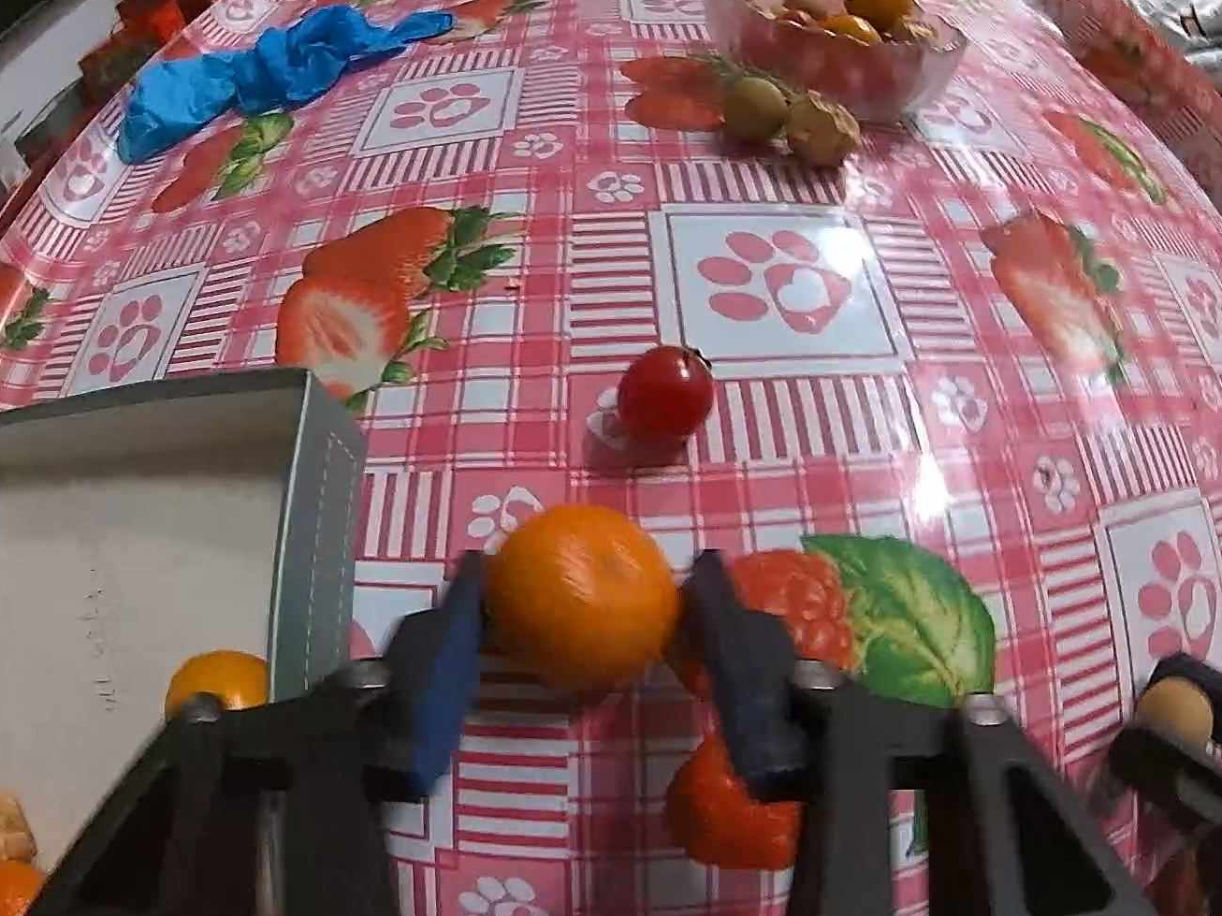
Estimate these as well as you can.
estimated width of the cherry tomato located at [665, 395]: 2.2 centimetres
